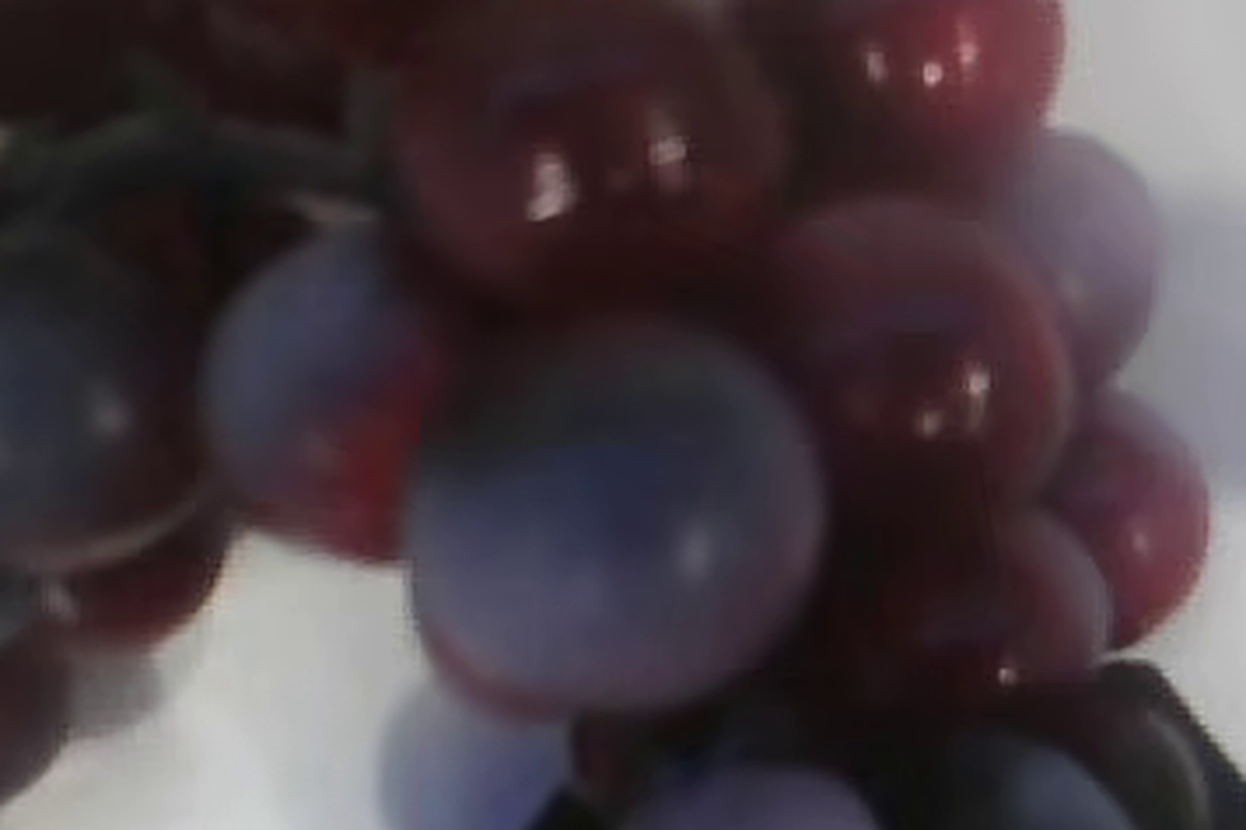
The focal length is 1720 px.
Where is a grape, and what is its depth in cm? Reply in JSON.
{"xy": [614, 509], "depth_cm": 7.4}
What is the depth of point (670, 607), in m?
0.075
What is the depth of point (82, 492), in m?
0.086
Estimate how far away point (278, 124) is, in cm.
8.8
